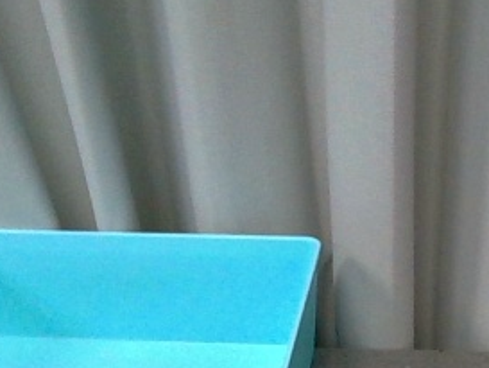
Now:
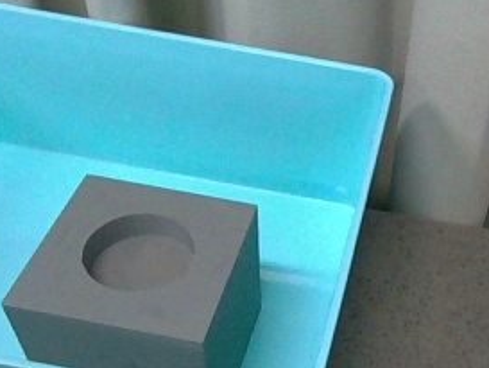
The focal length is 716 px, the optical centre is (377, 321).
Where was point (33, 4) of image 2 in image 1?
[57, 228]
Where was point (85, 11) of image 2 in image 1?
[95, 229]
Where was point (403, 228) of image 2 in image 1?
[347, 356]
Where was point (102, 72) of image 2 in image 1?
[107, 269]
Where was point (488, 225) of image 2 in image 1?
[416, 348]
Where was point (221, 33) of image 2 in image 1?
[194, 230]
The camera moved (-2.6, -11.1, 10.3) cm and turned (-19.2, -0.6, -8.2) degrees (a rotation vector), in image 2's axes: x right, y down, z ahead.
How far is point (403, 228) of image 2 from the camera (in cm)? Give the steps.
In image 1: (347, 356)
Lens distortion: small
With the camera's turn undone = (347, 356) rotated by (19.2, 0.6, 8.2) degrees = (366, 107)
Shift in y = 107 - 228 = -121 px
Pixels from centre = 107 - 321 = -214 px
Depth = (focal length * move down - pixels from centre * move ahead) / shift = (716 * (-11.1) - (-214) * 10.3) / (-121) = (-7947.6 - (-2204.2)) / (-121) = -5743.4 / (-121) = 47.5 cm
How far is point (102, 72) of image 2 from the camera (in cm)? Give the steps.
In image 1: (107, 269)
Lens distortion: small
With the camera's turn undone = (107, 269) rotated by (19.2, 0.6, 8.2) degrees = (119, -30)
Shift in y = -30 - 72 = -102 px
Pixels from centre = -30 - 321 = -351 px
Depth = (focal length * move down - pixels from centre * move ahead) / shift = (716 * (-11.1) - (-351) * 10.3) / (-102) = (-7947.6 - (-3615.3)) / (-102) = -4332.3 / (-102) = 42.5 cm
